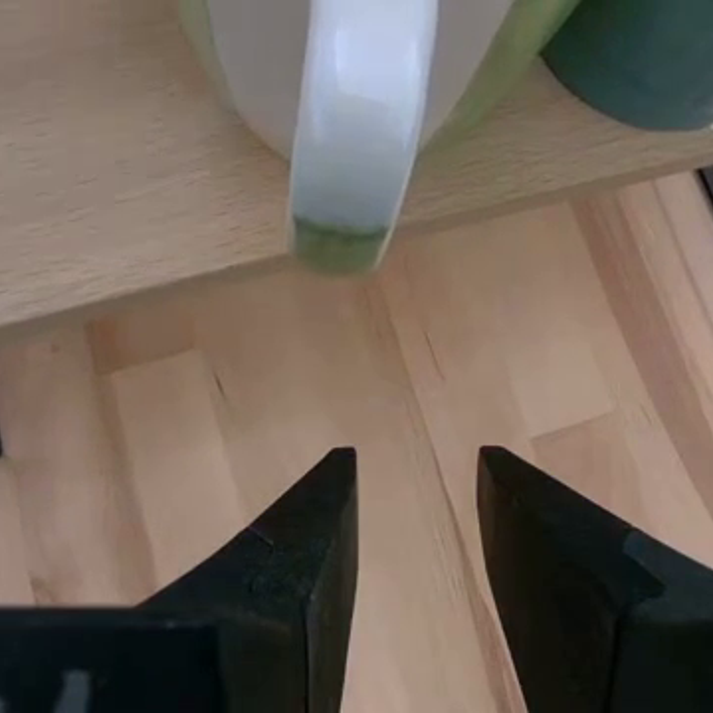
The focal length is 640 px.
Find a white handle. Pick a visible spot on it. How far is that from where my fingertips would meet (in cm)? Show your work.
Where the fingertips would meet: pixel (424, 472), depth ≈ 10.9 cm
White handle: pixel (371, 36), depth ≈ 7.7 cm
Forward = object depth - fingertip depth = 7.7 - 10.9 = -3.2 cm
Right of the fingertips ≈ -0.9 cm
Down from the fingertips ≈ -5.8 cm
Straight-line distance = √(forward² + right² + down²) = √((-3.2)² + (-0.9)² + (-5.8)²) = 6.7 cm
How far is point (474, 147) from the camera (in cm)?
17.6
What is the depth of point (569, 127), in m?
0.181
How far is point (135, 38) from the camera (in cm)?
17.1
